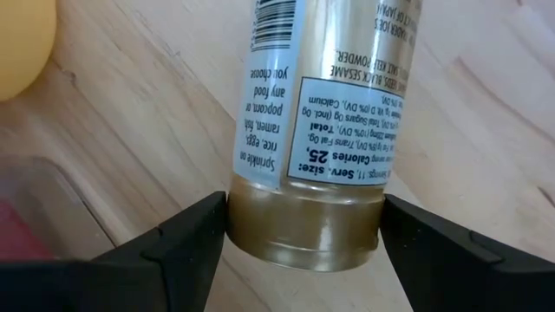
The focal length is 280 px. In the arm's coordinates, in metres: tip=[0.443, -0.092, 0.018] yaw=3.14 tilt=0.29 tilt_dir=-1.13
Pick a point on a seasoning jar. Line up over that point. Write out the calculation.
Seasoning jar: pixel (316, 130)
Where the gripper would land: (305, 205)
Gap right in the picture: about 0.004 m
Gap up in the picture: about 0.029 m
Picture right, in the arm's axes = (cos(yaw), sin(yaw)) = (cos(3.14), sin(3.14)) = (-1.000, 0.002)
Picture up, in the arm's axes = (-sin(yaw), cos(yaw)) = (-0.002, -1.000)
Move = gap right * picture right + gap up * picture up = 0.004 * (-1.000, 0.002) + 0.029 * (-0.002, -1.000) = (-0.004, -0.029) m
Goal = tip + move = (0.443, -0.092) + (-0.004, -0.029) = (0.439, -0.121) m
Distance to move = sqrt((-0.004)^2 + (-0.029)^2) = 0.029 m
Lined up before the move (within 0.02 m)? 0.029 >= 0.02, so no
